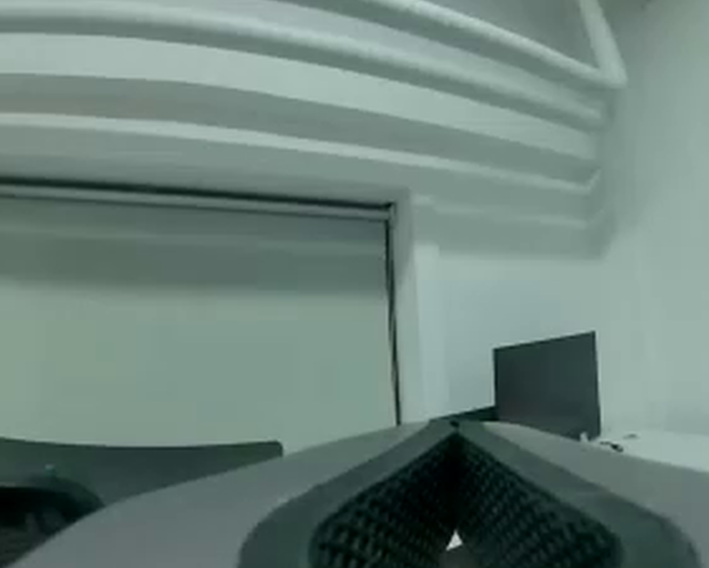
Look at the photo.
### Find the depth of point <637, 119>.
1.38 metres.

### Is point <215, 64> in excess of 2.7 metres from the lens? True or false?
False.

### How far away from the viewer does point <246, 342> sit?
1.32 metres.

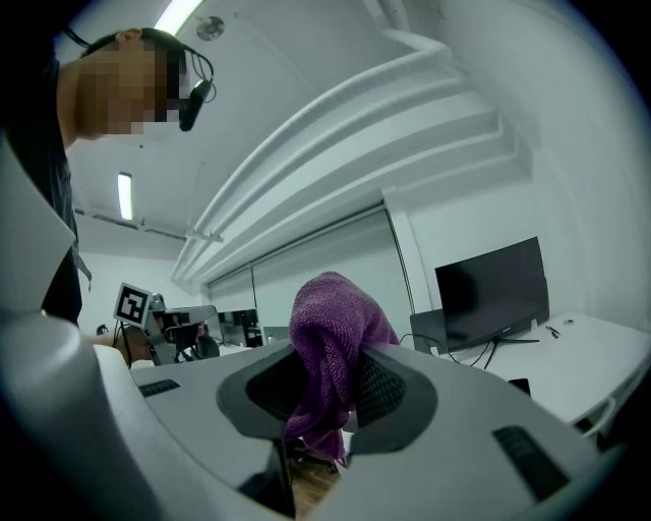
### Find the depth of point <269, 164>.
1.54 metres.

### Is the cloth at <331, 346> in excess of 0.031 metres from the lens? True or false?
True.

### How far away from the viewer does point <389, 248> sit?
1.07 metres.

